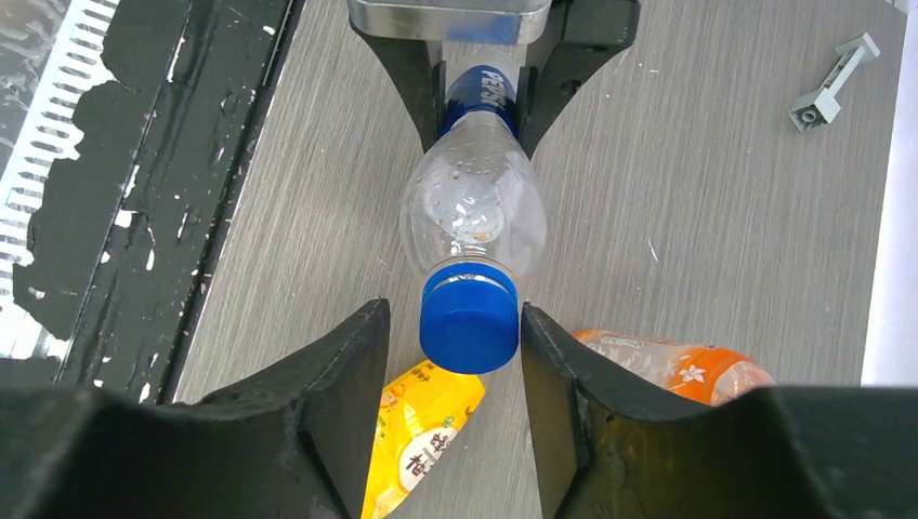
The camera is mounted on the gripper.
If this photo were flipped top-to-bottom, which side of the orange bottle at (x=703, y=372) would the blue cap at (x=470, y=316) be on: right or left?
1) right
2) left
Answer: 2
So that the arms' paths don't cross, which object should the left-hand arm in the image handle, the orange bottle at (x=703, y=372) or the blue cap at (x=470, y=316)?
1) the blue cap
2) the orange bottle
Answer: 1
